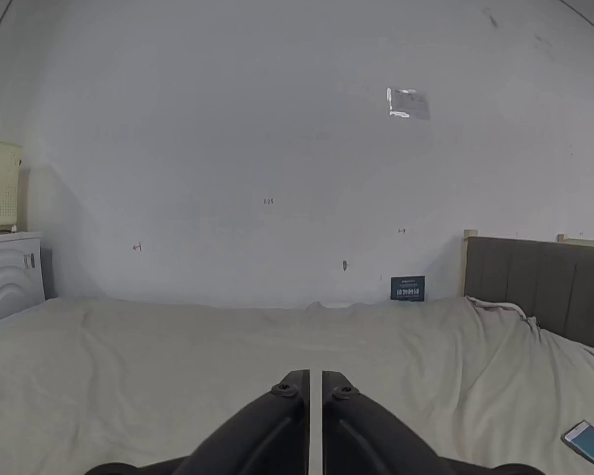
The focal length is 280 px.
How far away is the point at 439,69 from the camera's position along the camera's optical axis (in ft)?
3.949

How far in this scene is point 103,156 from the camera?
1.202m

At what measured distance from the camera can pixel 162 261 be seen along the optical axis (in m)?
1.219

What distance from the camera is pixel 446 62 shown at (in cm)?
120.1

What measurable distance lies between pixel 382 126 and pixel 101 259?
1529 millimetres

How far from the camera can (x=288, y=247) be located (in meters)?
1.229

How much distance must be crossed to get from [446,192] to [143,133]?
59.46 inches

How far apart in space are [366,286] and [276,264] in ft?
1.379

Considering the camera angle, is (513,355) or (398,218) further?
(398,218)

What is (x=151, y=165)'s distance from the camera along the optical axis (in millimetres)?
1209

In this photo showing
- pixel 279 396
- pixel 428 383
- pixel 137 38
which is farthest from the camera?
pixel 137 38

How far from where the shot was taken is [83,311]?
35.86 inches

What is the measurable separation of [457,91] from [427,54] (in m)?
0.257

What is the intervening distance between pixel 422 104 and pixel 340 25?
1.960 feet

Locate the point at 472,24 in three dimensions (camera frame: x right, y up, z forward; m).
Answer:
(1.061, 1.357, 1.183)

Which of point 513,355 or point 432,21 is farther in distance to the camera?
point 432,21

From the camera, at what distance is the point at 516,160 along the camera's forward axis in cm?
122.3

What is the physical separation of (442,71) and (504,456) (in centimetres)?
162.2

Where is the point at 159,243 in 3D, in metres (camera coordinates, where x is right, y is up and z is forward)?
(-0.643, -0.025, 1.219)

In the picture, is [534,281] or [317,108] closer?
[534,281]

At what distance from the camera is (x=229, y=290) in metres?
1.225

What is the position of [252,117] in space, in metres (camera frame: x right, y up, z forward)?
(-0.208, 0.552, 1.208)

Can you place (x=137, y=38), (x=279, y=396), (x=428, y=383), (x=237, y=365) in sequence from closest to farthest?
(x=279, y=396) → (x=428, y=383) → (x=237, y=365) → (x=137, y=38)
